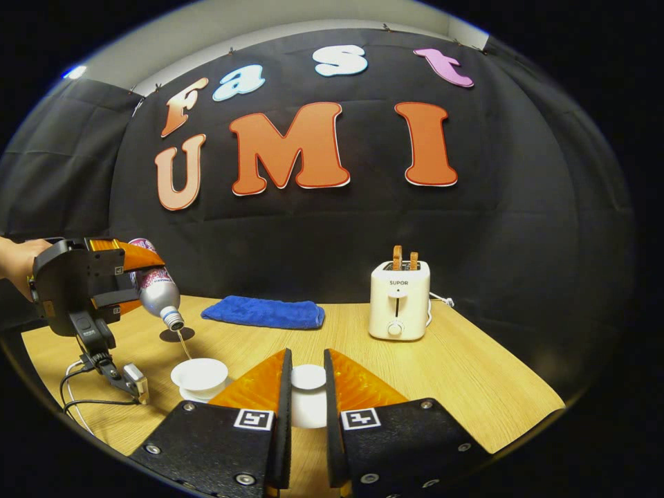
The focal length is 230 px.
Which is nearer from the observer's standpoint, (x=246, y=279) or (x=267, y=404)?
(x=267, y=404)

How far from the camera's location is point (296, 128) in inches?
22.96

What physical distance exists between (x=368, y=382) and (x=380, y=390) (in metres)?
0.01

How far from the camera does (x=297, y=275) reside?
0.68 m

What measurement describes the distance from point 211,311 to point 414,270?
22.85 inches

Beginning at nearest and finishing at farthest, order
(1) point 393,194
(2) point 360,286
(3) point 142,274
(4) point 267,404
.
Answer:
1. (4) point 267,404
2. (3) point 142,274
3. (1) point 393,194
4. (2) point 360,286

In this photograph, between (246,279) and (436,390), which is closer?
(436,390)

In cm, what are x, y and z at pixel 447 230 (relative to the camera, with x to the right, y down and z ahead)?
(32.5, -5.9, 55.8)

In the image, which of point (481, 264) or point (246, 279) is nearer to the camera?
point (481, 264)

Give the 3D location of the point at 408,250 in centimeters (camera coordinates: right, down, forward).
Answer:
(21.7, 0.5, 60.3)

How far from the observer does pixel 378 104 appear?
51.9 centimetres

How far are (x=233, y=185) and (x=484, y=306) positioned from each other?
2.996ft

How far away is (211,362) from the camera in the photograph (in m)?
0.23

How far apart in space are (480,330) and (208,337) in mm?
648

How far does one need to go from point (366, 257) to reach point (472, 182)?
40.0 cm

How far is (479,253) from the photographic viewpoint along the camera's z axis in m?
0.54

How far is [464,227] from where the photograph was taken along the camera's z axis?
541mm

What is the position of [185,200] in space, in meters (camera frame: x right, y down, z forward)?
(-0.550, -0.215, 0.689)

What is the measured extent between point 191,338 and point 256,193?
0.52 metres

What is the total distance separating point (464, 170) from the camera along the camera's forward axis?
1.626 feet

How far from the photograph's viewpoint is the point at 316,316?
1.828 ft

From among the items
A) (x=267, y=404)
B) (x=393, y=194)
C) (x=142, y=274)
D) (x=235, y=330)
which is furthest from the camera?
(x=393, y=194)

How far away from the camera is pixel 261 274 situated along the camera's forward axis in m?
0.69
